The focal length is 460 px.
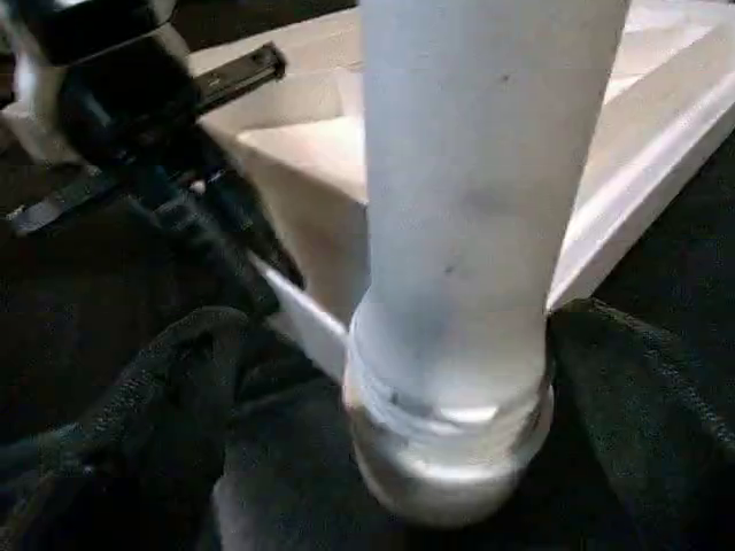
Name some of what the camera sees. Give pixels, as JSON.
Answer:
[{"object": "leg", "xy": [458, 231]}]

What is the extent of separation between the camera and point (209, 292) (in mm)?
215

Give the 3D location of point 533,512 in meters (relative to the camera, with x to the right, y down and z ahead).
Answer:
(0.049, 0.071, 0.137)

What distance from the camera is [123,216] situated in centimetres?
26.5

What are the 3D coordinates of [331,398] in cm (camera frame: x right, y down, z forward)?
(-1.5, 4.4, 16.9)

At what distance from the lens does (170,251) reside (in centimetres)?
23.8

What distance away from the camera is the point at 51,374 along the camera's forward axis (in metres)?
0.182

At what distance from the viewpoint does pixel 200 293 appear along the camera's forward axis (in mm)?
214

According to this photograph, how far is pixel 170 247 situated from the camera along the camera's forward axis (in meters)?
0.241

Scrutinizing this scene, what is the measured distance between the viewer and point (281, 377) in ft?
0.580

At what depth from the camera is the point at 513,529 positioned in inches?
5.24
